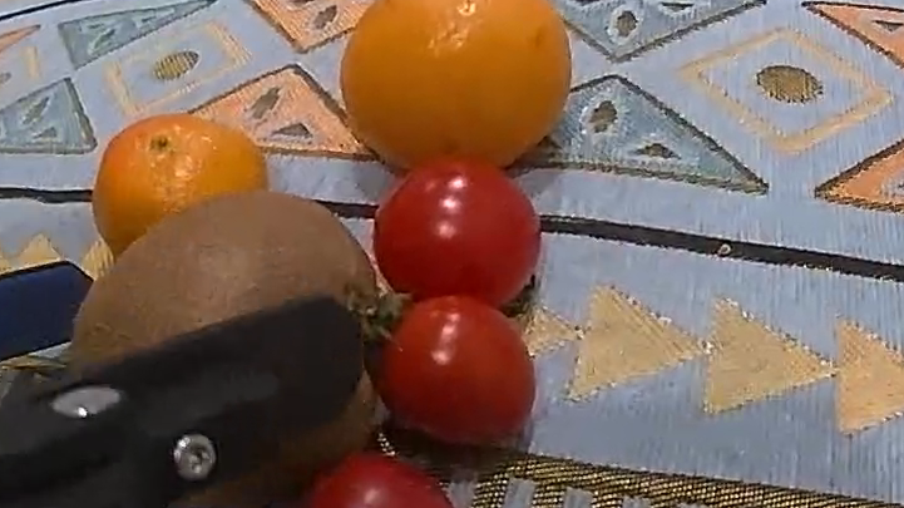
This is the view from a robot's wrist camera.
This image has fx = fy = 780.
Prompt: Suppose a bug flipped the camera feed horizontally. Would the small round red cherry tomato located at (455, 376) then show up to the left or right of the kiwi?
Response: left

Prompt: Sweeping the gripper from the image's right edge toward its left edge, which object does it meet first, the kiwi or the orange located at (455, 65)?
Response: the orange

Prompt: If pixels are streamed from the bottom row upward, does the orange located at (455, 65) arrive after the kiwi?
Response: yes

